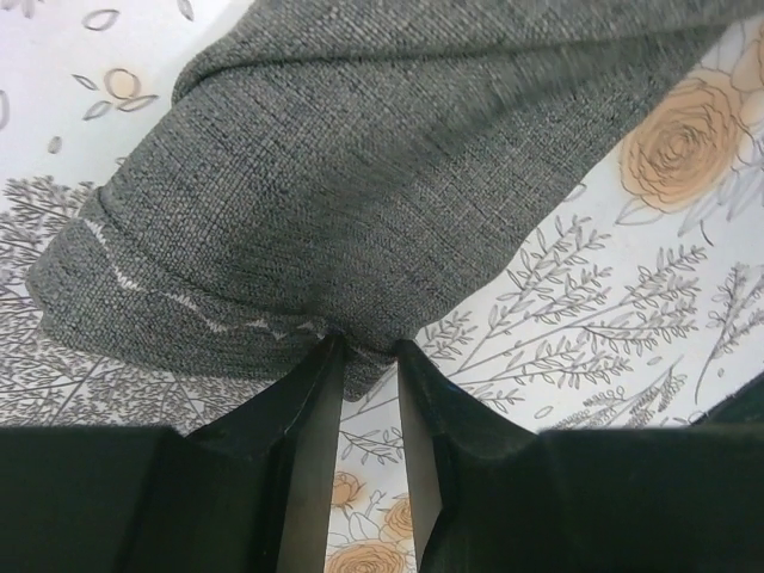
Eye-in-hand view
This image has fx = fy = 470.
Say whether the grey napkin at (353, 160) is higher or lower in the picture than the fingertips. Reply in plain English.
The grey napkin at (353, 160) is higher in the picture.

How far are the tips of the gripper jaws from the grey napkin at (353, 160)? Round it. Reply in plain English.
Straight-line range from the fingertips to the grey napkin: 6 centimetres.

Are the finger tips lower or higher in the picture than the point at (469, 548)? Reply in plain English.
The finger tips are higher in the picture.

